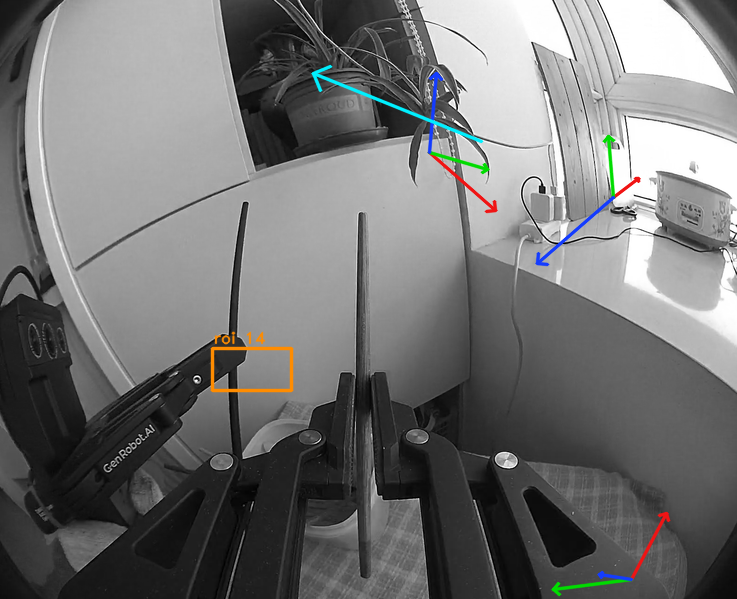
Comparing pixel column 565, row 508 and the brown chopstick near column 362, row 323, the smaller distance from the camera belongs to pixel column 565, row 508.
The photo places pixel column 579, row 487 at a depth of 0.228 m.
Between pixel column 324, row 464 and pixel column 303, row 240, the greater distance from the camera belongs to pixel column 303, row 240.
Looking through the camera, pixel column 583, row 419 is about 0.308 m away.
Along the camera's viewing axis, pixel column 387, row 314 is 0.477 m out.
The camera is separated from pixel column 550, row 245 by 0.435 m.
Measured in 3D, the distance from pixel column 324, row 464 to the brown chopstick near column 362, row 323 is 0.068 m.
